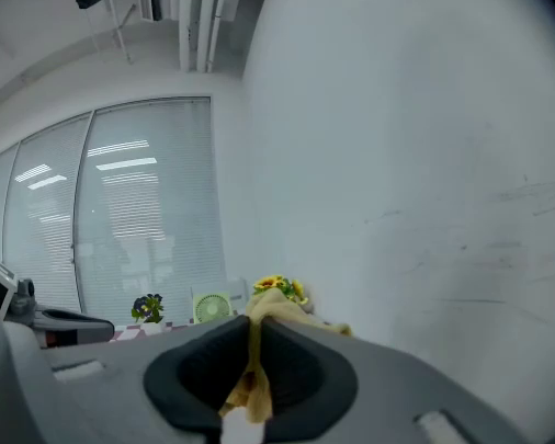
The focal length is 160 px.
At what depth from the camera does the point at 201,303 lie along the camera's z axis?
478mm

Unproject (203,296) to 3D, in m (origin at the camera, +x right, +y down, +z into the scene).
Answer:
(-0.253, 0.258, 0.499)

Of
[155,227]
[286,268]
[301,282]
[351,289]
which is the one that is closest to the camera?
[351,289]

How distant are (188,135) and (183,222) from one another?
0.683 metres

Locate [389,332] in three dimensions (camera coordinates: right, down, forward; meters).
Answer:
(0.261, 0.240, 0.292)

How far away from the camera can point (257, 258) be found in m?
1.089

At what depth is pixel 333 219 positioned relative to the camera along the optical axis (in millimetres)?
474

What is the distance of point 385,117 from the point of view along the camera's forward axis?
0.296 metres

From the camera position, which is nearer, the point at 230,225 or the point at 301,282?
the point at 301,282

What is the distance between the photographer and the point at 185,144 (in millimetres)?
1063

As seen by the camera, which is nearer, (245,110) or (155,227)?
(155,227)

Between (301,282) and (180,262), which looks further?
(180,262)

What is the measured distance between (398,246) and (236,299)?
0.961 meters

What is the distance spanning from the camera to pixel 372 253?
357mm

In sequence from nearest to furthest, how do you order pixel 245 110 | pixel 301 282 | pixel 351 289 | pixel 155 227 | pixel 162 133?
pixel 351 289, pixel 301 282, pixel 155 227, pixel 162 133, pixel 245 110

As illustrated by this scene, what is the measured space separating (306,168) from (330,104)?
221 mm

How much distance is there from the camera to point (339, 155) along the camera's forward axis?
435 millimetres

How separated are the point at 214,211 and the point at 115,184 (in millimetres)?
749

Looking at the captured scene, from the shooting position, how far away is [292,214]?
27.19 inches

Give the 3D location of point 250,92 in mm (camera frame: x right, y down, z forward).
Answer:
(-181, -1006, 1098)

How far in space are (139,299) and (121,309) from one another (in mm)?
684

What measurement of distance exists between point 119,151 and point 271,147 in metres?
1.131

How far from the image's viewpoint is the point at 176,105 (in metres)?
1.086
